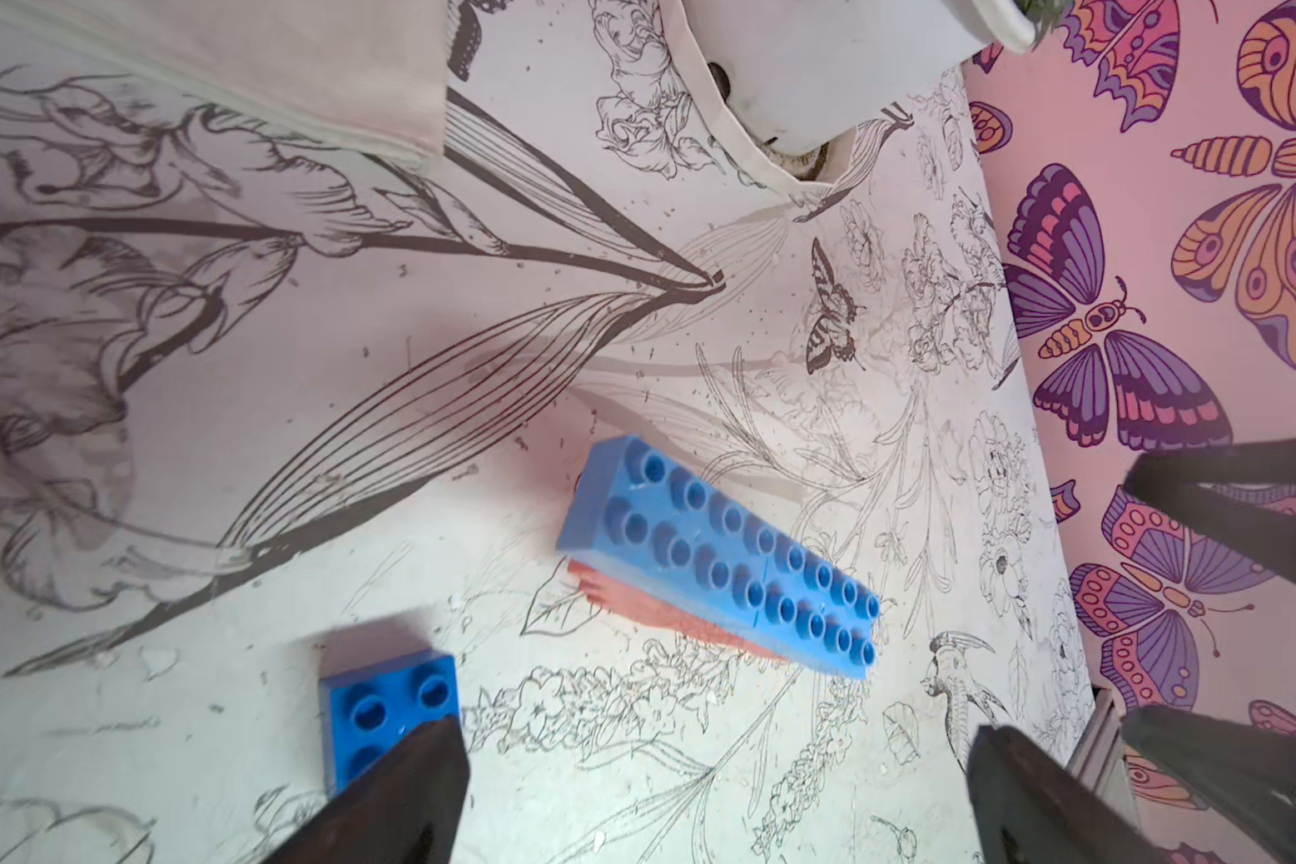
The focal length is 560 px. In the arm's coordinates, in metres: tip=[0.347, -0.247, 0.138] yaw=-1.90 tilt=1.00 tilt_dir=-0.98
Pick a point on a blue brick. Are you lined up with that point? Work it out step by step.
Blue brick: pixel (657, 529)
Where the gripper would land if it went straight down: (456, 685)
Gap right in the image ≈ 0.020 m
Gap up in the image ≈ 0.042 m
Image right, in the arm's axes = (cos(yaw), sin(yaw)) = (cos(-1.90), sin(-1.90)) = (-0.323, -0.946)
Image up, in the arm's axes = (-sin(yaw), cos(yaw)) = (0.946, -0.323)
Move = gap right * image right + gap up * image up = 0.020 * (-0.323, -0.946) + 0.042 * (0.946, -0.323) = (0.033, -0.032) m
New position = tip + move = (0.347, -0.247) + (0.033, -0.032) = (0.380, -0.279) m
Length of the move = sqrt(0.033^2 + (-0.032)^2) = 0.046 m
Lined up (within 0.02 m)? 0.046 >= 0.02, so no
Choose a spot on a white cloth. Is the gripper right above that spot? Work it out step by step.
White cloth: pixel (307, 37)
Where the gripper would land if it went straight down: (456, 685)
Gap right in the image ≈ -0.072 m
Gap up in the image ≈ 0.188 m
Image right, in the arm's axes = (cos(yaw), sin(yaw)) = (cos(-1.90), sin(-1.90)) = (-0.323, -0.946)
Image up, in the arm's axes = (-sin(yaw), cos(yaw)) = (0.946, -0.323)
Move = gap right * image right + gap up * image up = -0.072 * (-0.323, -0.946) + 0.188 * (0.946, -0.323) = (0.201, 0.007) m
New position = tip + move = (0.347, -0.247) + (0.201, 0.007) = (0.548, -0.240) m
Length of the move = sqrt(0.201^2 + 0.007^2) = 0.201 m
Lined up (within 0.02 m)? 0.201 >= 0.02, so no
